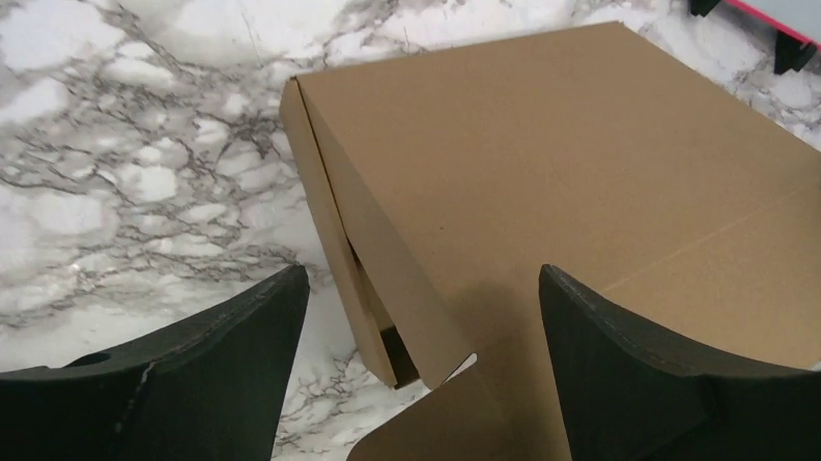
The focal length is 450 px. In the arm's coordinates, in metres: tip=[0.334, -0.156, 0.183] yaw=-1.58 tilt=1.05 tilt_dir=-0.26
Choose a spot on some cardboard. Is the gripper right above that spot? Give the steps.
Cardboard: at (502, 157)
Where the gripper would land: (345, 275)
Offset right in the picture ≈ 0.057 m
Offset up in the picture ≈ 0.057 m
Picture right, in the arm's axes = (cos(yaw), sin(yaw)) = (cos(-1.58), sin(-1.58)) = (-0.009, -1.000)
Picture up, in the arm's axes = (-sin(yaw), cos(yaw)) = (1.000, -0.009)
Move = offset right · picture right + offset up · picture up = 0.057 · (-0.009, -1.000) + 0.057 · (1.000, -0.009) = (0.056, -0.058) m
Goal = tip + move = (0.334, -0.156) + (0.056, -0.058) = (0.390, -0.214) m
Length of the move = √(0.056² + (-0.058)²) = 0.081 m
Lined up (within 0.02 m)? 0.081 ≥ 0.02, so no
